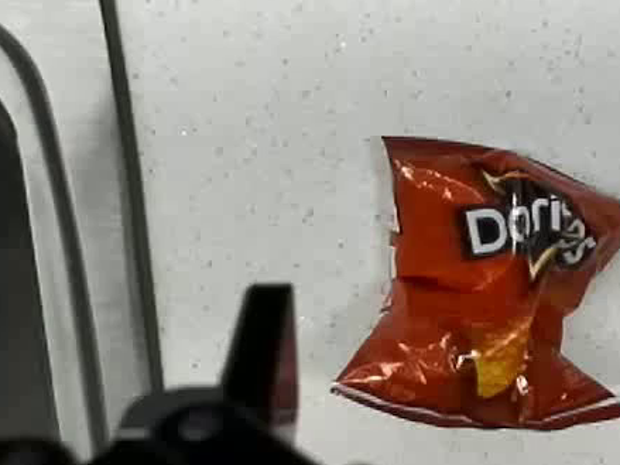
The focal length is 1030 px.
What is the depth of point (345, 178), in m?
0.468
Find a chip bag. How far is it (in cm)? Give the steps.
Position in the image: (511, 233)
Opposite edges: (475, 425), (529, 161)
Apparent size = √((529 - 475)² + (425 - 161)²) = 269 px
True size ≈ 11.6 cm
Depth = focal length · true size / apparent size = 1030 · 11.6 / 269 = 44.4 cm
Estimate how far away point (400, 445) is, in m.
0.521
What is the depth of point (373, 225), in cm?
47.8
